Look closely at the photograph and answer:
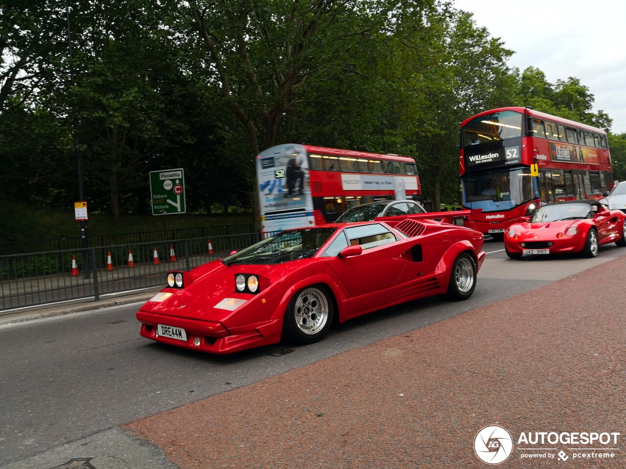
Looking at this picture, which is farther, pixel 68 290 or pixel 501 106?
pixel 501 106

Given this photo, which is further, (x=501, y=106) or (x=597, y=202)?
(x=501, y=106)

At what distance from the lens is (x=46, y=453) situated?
310 centimetres

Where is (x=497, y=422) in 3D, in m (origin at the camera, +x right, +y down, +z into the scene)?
(1.15, 1.17, 3.16)

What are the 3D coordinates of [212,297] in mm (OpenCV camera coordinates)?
(-1020, 635, 5125)

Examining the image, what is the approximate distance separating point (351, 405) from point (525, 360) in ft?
5.68

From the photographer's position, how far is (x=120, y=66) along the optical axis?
15953 millimetres

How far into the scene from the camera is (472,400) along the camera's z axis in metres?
3.51

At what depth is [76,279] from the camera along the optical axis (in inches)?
391

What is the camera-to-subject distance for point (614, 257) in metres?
11.3

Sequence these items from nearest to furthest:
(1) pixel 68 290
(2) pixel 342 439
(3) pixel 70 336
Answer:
(2) pixel 342 439 → (3) pixel 70 336 → (1) pixel 68 290

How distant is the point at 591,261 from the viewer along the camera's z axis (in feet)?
35.6

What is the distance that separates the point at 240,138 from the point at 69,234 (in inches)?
410

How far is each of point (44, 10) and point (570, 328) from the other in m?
18.5

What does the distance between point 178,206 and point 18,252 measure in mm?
7014

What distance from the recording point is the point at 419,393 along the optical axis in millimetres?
3723

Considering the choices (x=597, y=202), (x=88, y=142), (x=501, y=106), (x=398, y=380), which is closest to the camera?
(x=398, y=380)

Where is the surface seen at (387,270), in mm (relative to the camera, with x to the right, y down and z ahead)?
(896, 435, 6137)

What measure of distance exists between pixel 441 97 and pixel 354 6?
57.1ft

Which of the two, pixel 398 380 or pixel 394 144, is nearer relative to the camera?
pixel 398 380

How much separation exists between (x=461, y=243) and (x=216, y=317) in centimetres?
398

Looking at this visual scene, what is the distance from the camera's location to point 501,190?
1791cm

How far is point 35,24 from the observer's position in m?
15.3
